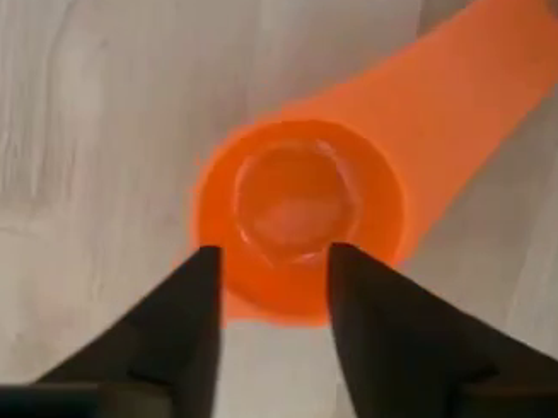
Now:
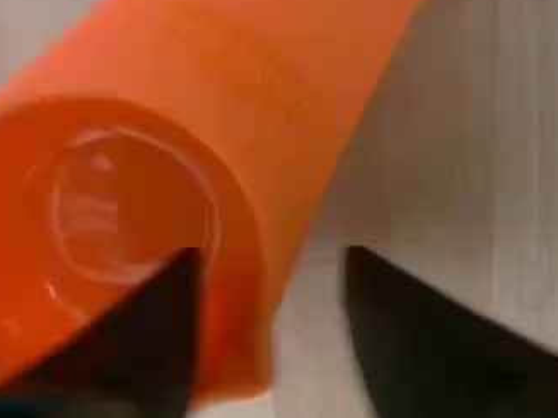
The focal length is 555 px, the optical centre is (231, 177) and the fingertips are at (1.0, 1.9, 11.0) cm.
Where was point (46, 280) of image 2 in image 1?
[239, 227]
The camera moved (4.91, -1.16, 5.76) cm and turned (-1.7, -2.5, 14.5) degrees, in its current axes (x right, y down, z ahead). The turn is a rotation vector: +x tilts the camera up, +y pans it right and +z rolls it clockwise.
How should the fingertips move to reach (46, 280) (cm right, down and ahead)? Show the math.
Match in image 1: (239, 227)
Lens distortion: small
With the camera's turn undone = (239, 227) rotated by (1.7, 2.5, -14.5) degrees = (273, 204)
Parallax in x = 273 − 46 = 227 px
Pixels from centre = 273 − 231 = 42 px
Depth = (focal length × move right − pixels from centre × move ahead) ÷ parallax = (555 × 4.91 − 42 × 5.76) ÷ 227 = (2725.05 − 241.92) ÷ 227 = 2483.13 ÷ 227 = 10.9 cm
Right of the camera = (x − centre x) × depth ÷ focal length = (46 − 231) × 10.9 ÷ 555 = -3.6 cm
Down from the camera = (y − centre y) × depth ÷ focal length = (280 − 177) × 10.9 ÷ 555 = 2.0 cm
From the fingertips = (right, down, depth) − fingertips = (-3.6, 2.0, 10.9) − (1.0, 1.9, 11.0) = (-4.6, 0.1, -0.1) cm
Between the fingers? maybe
